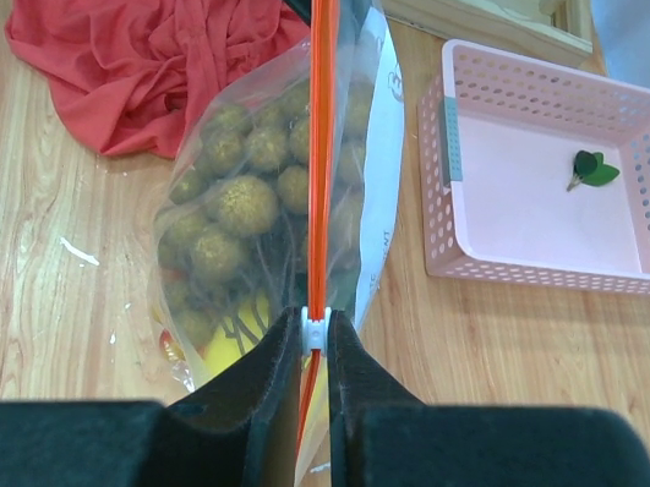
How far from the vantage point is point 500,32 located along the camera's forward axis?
526 millimetres

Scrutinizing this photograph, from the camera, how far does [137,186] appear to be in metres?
0.393

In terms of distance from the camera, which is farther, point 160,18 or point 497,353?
point 497,353

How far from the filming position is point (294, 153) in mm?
213

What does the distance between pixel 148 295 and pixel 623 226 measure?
50.5 centimetres

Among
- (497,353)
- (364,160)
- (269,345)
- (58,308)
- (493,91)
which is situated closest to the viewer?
(269,345)

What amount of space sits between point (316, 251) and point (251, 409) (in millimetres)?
74

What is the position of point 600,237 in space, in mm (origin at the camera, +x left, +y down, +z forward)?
(-303, -6, 514)

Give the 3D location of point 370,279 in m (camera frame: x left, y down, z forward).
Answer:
(-0.018, 0.014, 0.187)

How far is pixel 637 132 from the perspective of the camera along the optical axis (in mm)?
540

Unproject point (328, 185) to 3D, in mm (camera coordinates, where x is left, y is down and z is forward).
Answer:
(-1, -17, 143)

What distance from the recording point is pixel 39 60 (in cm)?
38.6

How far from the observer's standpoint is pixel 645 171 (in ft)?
1.734

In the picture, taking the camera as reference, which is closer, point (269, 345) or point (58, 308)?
point (269, 345)

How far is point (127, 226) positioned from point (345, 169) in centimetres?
26.8

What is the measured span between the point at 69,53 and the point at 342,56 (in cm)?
32.8

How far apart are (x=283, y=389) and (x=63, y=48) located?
0.419 metres

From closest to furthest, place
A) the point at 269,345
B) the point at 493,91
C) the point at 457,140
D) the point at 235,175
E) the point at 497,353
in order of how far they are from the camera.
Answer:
1. the point at 269,345
2. the point at 235,175
3. the point at 457,140
4. the point at 497,353
5. the point at 493,91

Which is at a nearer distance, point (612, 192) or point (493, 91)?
point (493, 91)

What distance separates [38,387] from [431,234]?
0.332m

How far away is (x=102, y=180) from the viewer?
387 mm

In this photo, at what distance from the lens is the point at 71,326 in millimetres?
346

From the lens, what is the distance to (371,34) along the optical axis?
0.175 m
